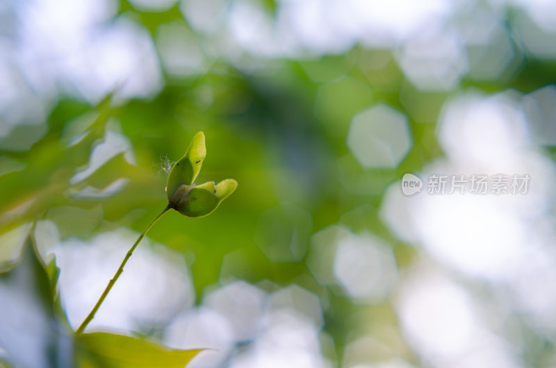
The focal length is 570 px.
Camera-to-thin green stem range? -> 0.169 meters
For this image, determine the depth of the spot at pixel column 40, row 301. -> 0.169 meters
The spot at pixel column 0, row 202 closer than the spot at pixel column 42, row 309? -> nope
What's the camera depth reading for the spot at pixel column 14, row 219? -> 0.223 meters
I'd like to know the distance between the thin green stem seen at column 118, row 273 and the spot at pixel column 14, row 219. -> 0.078 meters
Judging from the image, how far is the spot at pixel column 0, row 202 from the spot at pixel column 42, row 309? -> 0.076 meters
